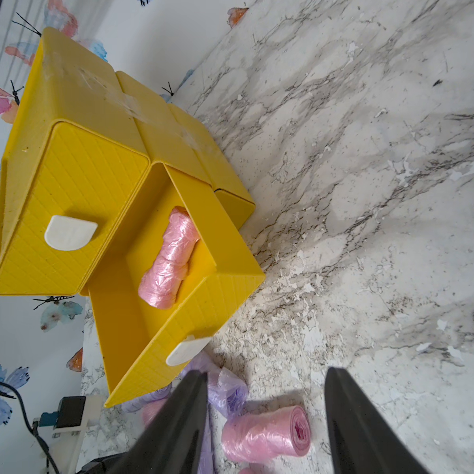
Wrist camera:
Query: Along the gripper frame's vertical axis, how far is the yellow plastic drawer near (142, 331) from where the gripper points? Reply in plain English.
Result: You'd move 0.144m down.
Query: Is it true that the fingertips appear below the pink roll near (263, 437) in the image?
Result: No.
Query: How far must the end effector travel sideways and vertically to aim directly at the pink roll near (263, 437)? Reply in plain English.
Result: Go 0.003m to the right and 0.192m down.
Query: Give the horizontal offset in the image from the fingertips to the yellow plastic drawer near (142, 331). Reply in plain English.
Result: Roughly 0.137m to the left.
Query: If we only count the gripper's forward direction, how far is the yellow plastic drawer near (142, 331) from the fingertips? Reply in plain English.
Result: Approximately 0.166m.
